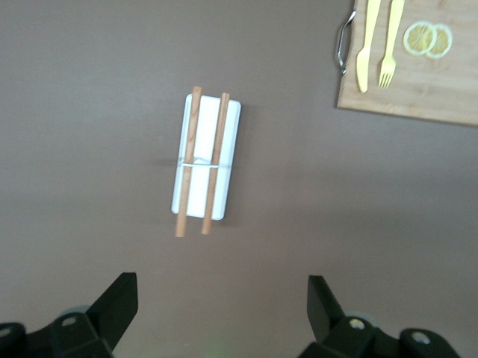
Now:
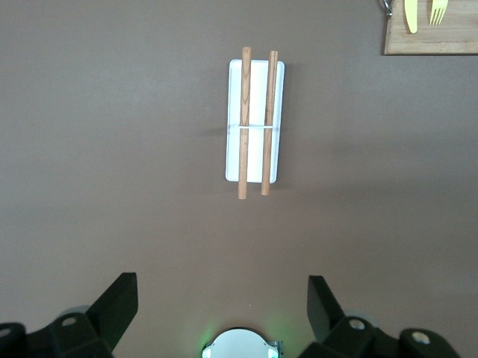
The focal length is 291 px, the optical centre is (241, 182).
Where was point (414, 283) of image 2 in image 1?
hidden
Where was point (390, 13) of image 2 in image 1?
[344, 71]
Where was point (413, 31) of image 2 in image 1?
[363, 90]
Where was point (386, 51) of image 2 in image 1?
[339, 105]
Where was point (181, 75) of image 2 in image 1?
[137, 102]
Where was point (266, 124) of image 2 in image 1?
[212, 163]
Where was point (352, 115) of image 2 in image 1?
[303, 161]
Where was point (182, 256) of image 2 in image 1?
hidden
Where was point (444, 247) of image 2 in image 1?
[384, 298]
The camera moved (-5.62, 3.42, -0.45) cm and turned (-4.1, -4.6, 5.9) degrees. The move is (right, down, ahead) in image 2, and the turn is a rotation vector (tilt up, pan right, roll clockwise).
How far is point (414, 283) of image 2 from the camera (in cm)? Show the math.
In image 1: hidden, so can't triangulate
Depth: about 65.8 cm
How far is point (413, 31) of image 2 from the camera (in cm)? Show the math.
In image 1: (363, 90)
Lens distortion: small
Without the rotation = (363, 90) rotated by (4.1, 4.6, -5.9) degrees = (383, 48)
Parallax in x = 383 - 413 = -30 px
Pixels from centre = 383 - 241 = 142 px
Depth = (focal length * move right - pixels from centre * move ahead) / parallax = (291 * (-5.62) - 142 * (-0.45)) / (-30) = (-1635.42 - (-63.9)) / (-30) = -1571.52 / (-30) = 52.4 cm
